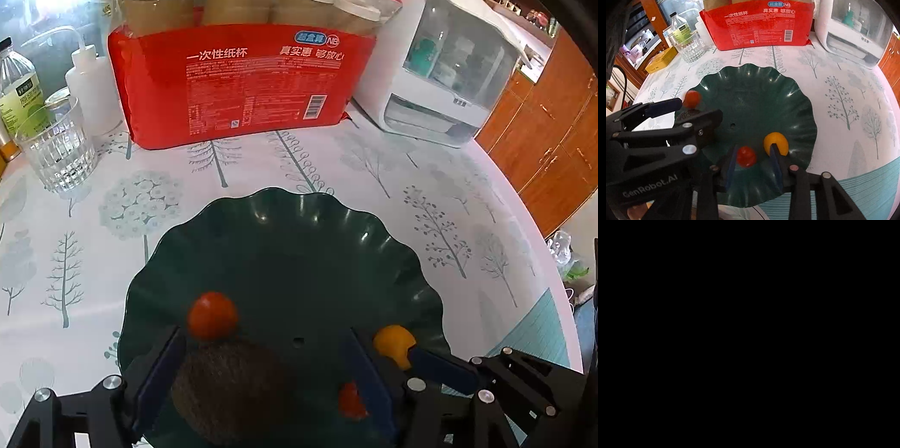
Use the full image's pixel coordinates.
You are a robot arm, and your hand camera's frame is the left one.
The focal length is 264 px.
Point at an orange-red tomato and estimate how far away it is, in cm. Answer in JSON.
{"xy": [212, 316], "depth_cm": 15.8}
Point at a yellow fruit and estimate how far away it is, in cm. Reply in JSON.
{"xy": [394, 344], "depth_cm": 16.2}
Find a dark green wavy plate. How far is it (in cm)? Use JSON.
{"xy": [306, 237], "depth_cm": 21.7}
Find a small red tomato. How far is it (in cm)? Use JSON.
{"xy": [350, 401], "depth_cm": 14.8}
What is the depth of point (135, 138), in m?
0.260
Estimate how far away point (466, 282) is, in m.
0.230
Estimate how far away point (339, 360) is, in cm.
17.7
